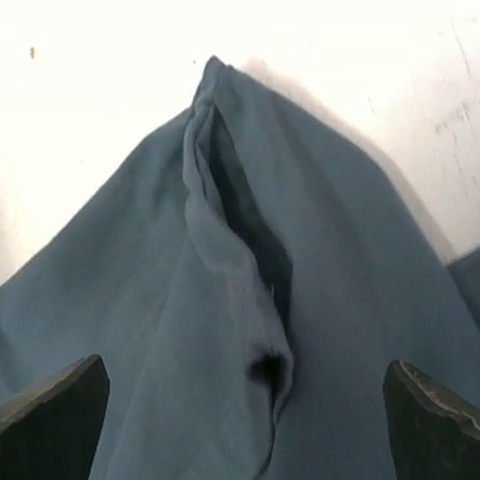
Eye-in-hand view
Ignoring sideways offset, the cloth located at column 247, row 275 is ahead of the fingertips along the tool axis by 2.2 in.
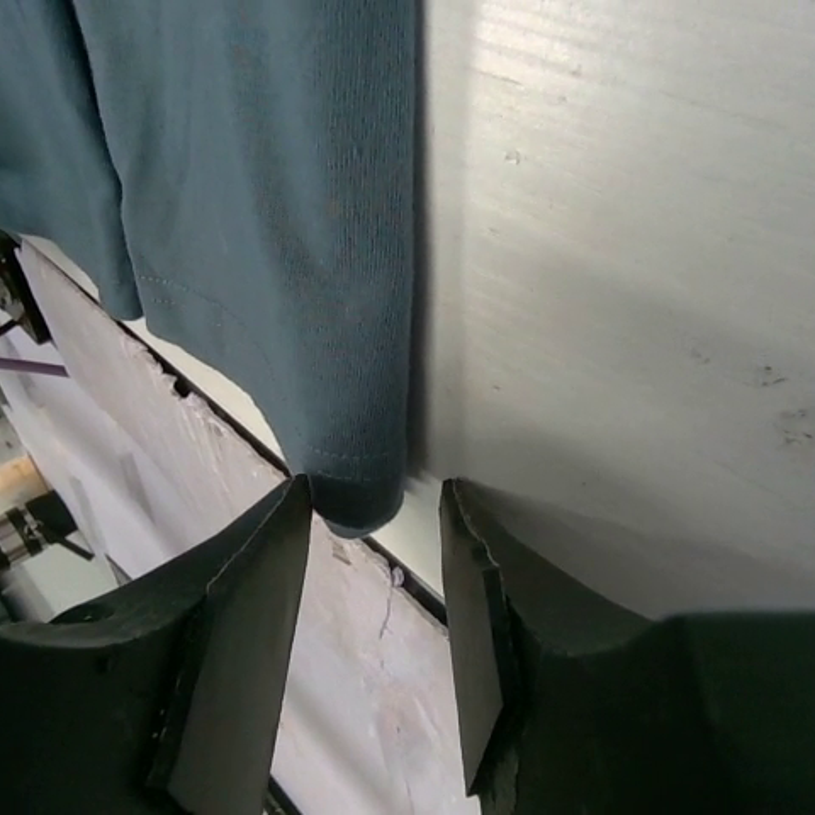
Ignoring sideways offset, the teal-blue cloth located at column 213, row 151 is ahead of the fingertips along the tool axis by 1.8 in.
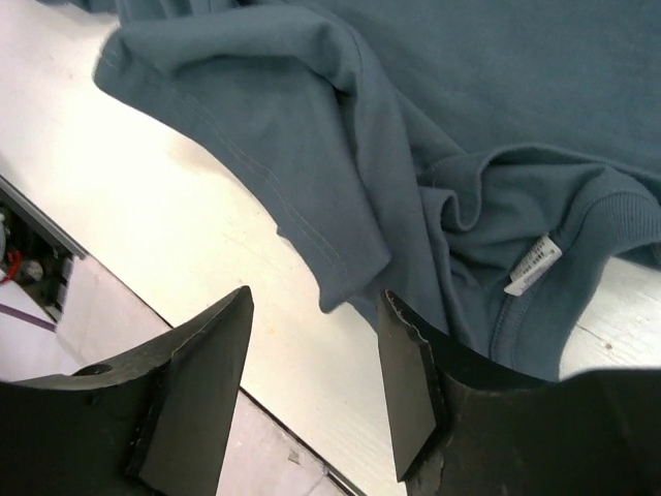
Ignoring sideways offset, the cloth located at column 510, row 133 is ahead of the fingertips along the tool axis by 3.2 in.
